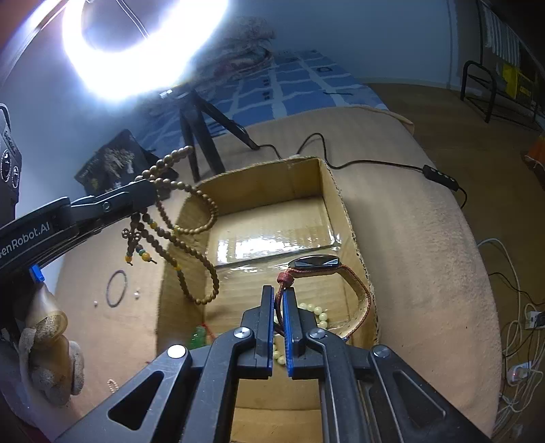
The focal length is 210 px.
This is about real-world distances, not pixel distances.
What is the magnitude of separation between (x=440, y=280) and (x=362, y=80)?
63.49 inches

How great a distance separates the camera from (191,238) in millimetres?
240

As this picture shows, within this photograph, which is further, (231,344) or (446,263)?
(446,263)

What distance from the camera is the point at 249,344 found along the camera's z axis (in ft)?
0.24

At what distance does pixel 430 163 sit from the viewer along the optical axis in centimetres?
25.6

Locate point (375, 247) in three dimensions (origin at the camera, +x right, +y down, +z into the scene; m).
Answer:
(0.111, 0.012, 0.210)

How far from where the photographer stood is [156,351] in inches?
5.79

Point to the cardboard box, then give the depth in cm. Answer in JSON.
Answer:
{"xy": [337, 201], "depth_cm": 18.6}

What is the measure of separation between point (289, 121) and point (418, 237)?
13.16 inches

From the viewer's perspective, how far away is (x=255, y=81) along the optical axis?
668 mm

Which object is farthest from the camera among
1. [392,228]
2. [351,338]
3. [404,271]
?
[392,228]

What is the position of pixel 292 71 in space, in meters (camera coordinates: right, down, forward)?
(0.075, -0.681, 0.663)

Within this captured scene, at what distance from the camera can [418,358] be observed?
0.456 feet

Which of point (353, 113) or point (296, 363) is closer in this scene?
point (296, 363)

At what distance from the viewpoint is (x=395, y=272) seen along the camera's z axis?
190 millimetres

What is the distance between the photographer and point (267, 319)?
88mm

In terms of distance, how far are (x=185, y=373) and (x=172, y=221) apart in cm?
31.5

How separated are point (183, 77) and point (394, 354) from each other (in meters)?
0.33
